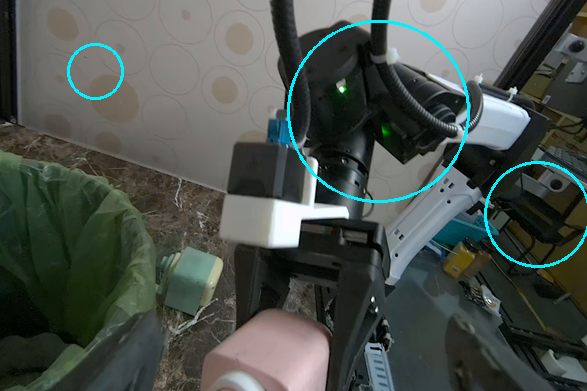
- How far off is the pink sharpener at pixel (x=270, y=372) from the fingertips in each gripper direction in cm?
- Left by 1.4cm, down by 5.9cm and forward by 2.0cm.
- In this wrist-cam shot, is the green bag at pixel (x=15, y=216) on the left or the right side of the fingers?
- Left.
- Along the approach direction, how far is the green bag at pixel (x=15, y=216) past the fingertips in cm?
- 15.0cm.
